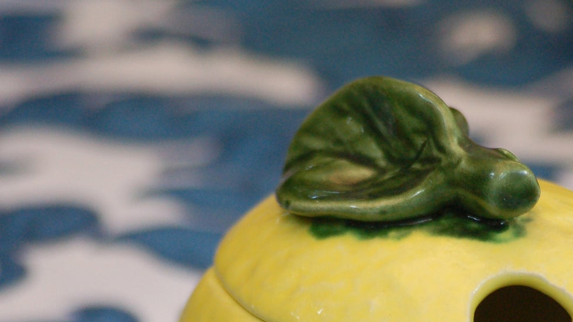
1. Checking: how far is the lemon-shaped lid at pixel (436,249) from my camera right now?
41.4 cm
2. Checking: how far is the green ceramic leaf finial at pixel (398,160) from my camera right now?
43.6 cm
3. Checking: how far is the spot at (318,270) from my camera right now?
41.8 cm
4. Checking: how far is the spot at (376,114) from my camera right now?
44.1 cm
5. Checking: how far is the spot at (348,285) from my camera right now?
41.2 cm
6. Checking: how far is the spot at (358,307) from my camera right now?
40.9 cm
